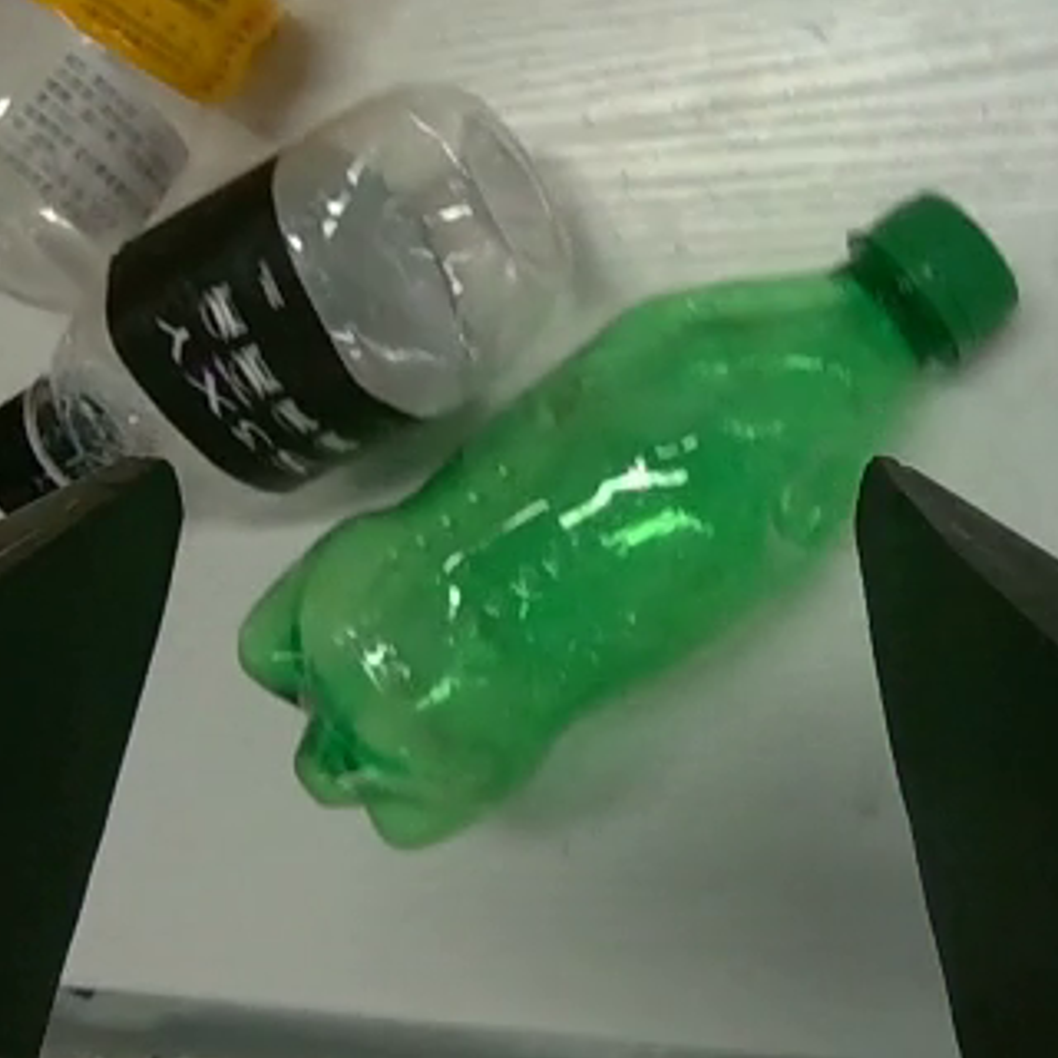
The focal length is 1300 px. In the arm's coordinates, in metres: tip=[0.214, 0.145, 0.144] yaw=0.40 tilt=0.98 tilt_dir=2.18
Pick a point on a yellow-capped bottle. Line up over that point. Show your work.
Yellow-capped bottle: at (34, 120)
Going straight down, the gripper lands at: (694, 473)
Gap right in the picture ≈ -0.128 m
Gap up in the picture ≈ 0.069 m
Picture right, in the arm's axes = (cos(yaw), sin(yaw)) = (cos(0.40), sin(0.40)) = (0.921, 0.389)
Picture up, in the arm's axes = (-sin(yaw), cos(yaw)) = (-0.389, 0.921)
Move = gap right × picture right + gap up × picture up = -0.128 × (0.921, 0.389) + 0.069 × (-0.389, 0.921) = (-0.145, 0.014) m
Target = tip + move = (0.214, 0.145) + (-0.145, 0.014) = (0.069, 0.159) m
Length of the move = √((-0.145)² + 0.014²) = 0.146 m
Lined up before the move (within 0.02 m)? 0.146 ≥ 0.02, so no
